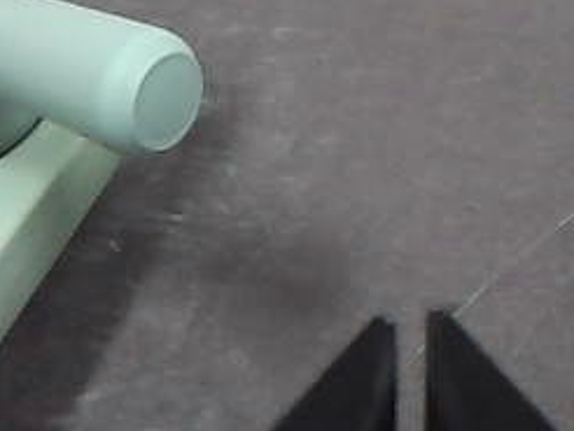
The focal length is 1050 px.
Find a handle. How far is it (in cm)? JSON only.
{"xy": [110, 78], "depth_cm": 24.1}
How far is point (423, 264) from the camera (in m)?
0.380
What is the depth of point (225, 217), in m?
0.401
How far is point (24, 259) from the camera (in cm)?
30.1
